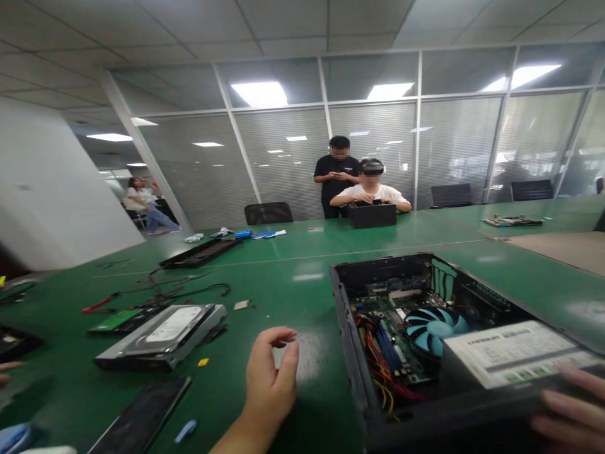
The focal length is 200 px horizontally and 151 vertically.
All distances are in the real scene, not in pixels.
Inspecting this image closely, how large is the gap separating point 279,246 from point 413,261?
819 millimetres

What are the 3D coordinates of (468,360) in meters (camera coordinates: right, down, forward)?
(0.176, 0.191, 0.170)

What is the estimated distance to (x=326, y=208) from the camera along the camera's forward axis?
2.36 metres

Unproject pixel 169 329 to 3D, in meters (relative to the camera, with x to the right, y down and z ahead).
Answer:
(-0.277, 0.293, 0.476)

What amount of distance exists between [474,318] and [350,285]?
0.901ft

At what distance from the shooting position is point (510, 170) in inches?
175.29

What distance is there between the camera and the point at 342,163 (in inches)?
81.96

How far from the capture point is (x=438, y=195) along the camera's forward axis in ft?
7.15

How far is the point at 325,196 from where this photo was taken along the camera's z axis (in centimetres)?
231.6

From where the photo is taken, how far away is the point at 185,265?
1.02 meters

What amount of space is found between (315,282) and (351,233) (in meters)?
0.64

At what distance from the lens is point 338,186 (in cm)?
225.5

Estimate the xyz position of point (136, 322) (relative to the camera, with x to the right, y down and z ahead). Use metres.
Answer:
(-0.419, 0.330, 0.597)

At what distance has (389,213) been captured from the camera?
1.21 m

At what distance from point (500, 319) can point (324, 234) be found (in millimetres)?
1038

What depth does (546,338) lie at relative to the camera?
0.546ft

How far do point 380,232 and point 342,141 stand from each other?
4.374 ft
